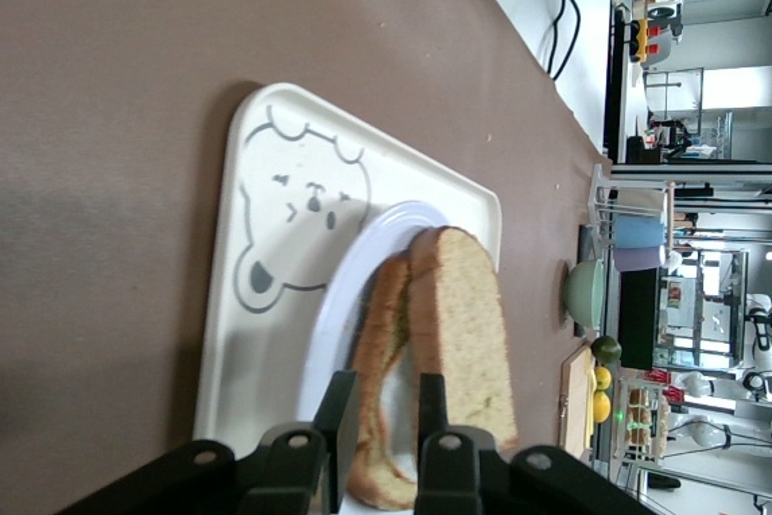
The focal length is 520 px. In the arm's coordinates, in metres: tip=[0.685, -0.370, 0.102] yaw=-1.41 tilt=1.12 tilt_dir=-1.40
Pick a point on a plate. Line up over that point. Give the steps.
Plate: pixel (340, 312)
Spot straight below the gripper: (164, 373)
Gap right in the image: about 0.075 m
Gap up in the image: about 0.012 m
Image right, in the arm's axes = (cos(yaw), sin(yaw)) = (cos(-1.41), sin(-1.41)) = (0.160, -0.987)
Image up, in the arm's axes = (-sin(yaw), cos(yaw)) = (0.987, 0.160)
Move = gap right * image right + gap up * image up = 0.075 * (0.160, -0.987) + 0.012 * (0.987, 0.160) = (0.024, -0.072) m
Target = tip + move = (0.685, -0.370) + (0.024, -0.072) = (0.709, -0.442) m
Length of the move = sqrt(0.024^2 + (-0.072)^2) = 0.076 m
Lined up to begin with (within 0.02 m)? 0.076 >= 0.02, so no
